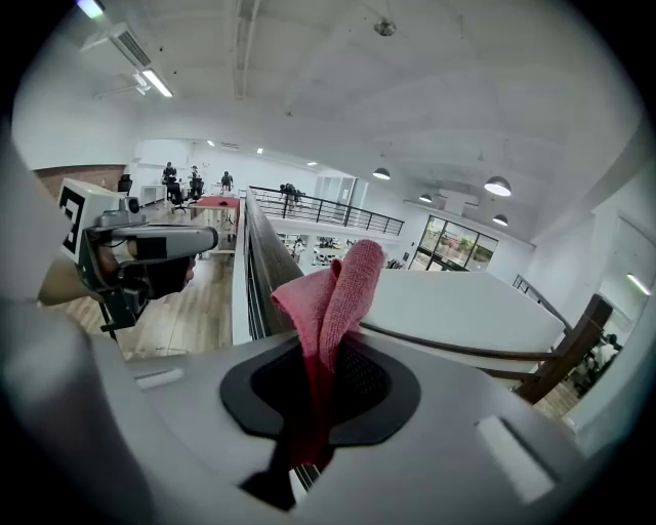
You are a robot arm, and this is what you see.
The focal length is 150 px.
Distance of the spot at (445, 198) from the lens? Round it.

About 4.51 m.

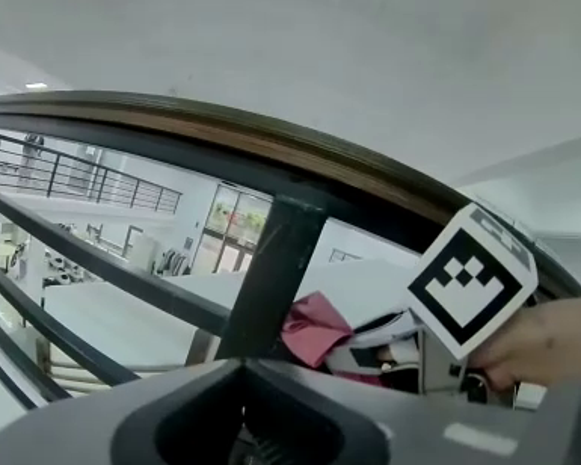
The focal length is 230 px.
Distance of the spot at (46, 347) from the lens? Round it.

About 1.57 m.

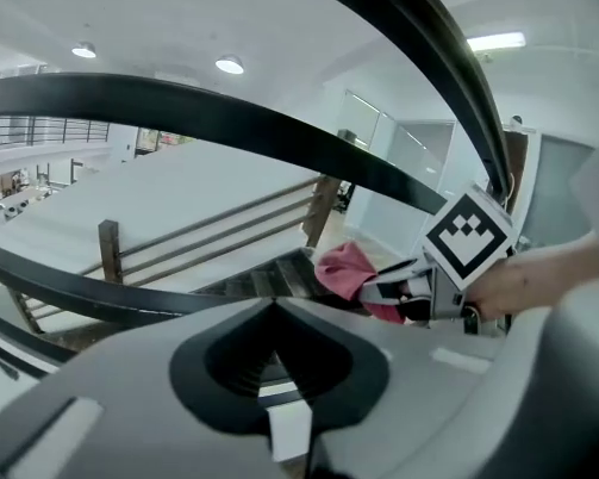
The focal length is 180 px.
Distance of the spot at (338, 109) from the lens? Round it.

About 2.26 m.

